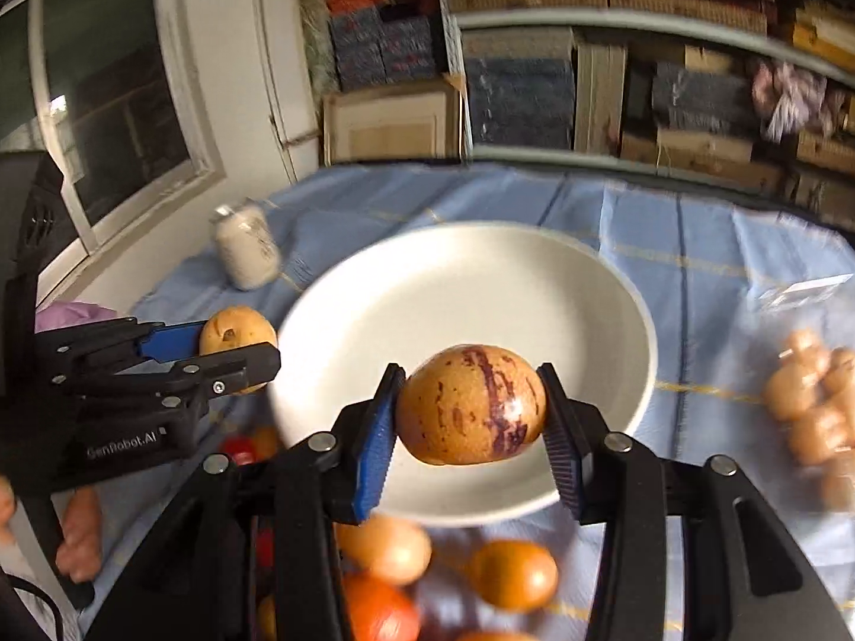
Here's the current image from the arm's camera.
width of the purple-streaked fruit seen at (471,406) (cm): 4
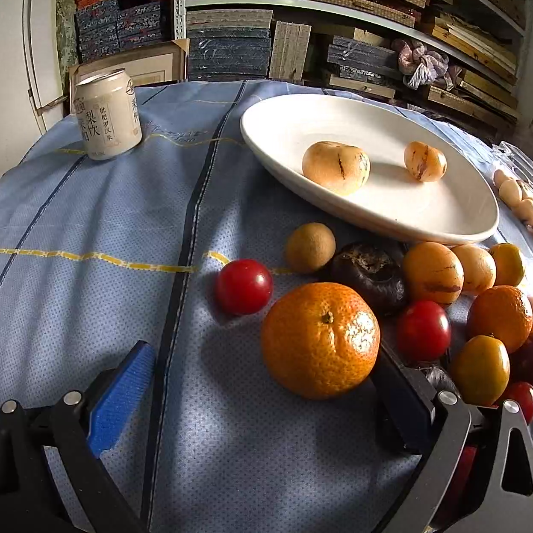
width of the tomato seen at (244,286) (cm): 3
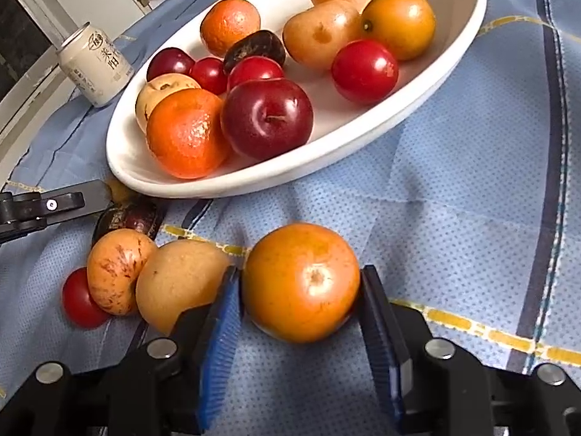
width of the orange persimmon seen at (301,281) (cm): 4
